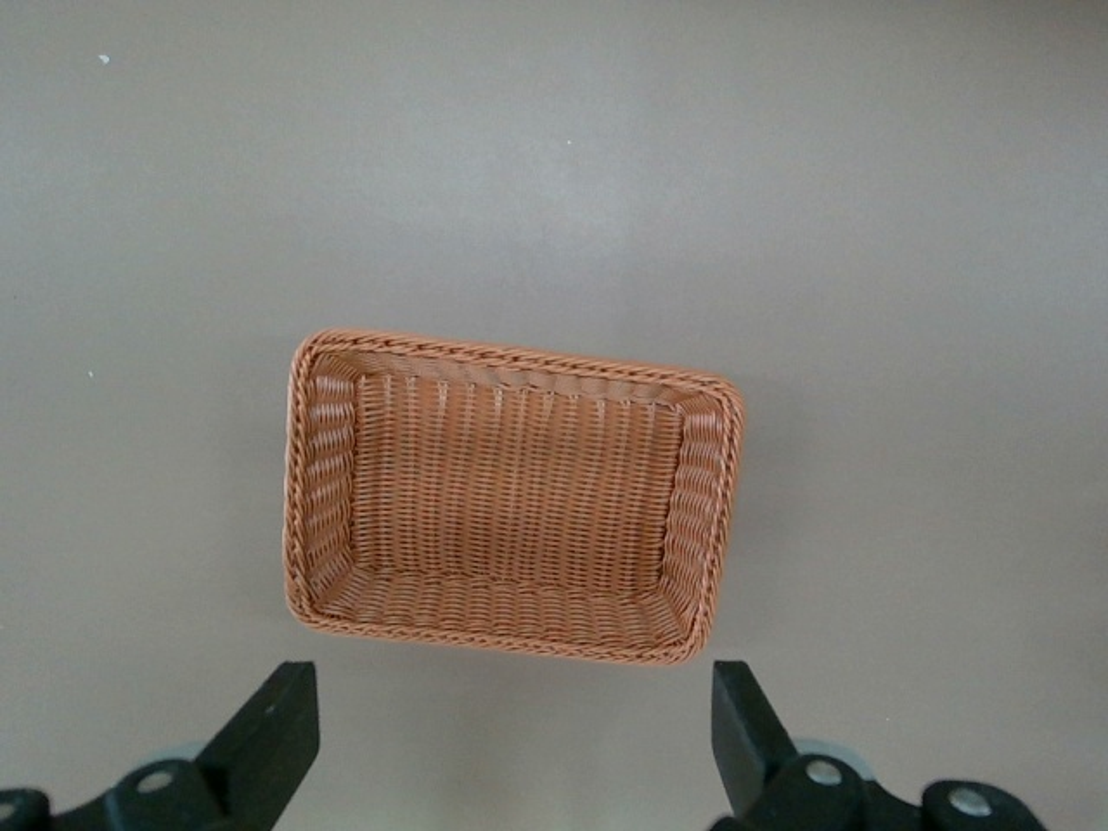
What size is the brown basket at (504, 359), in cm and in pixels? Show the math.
True size: about 34.2 cm
Opposite edges: (286, 475), (729, 520)
Size in pixels = sqrt((729 - 286)^2 + (520 - 475)^2) = 445 px
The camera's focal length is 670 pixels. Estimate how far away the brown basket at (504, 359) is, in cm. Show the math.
Distance from the camera = focal length * true size / size in pixels = 670 * 34.2 / 445 = 51.5 cm
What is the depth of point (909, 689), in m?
0.63
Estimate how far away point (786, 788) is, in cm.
10.2
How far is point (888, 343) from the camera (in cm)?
56.1
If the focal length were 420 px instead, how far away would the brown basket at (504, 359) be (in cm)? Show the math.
Distance from the camera = focal length * true size / size in pixels = 420 * 34.2 / 445 = 32.3 cm
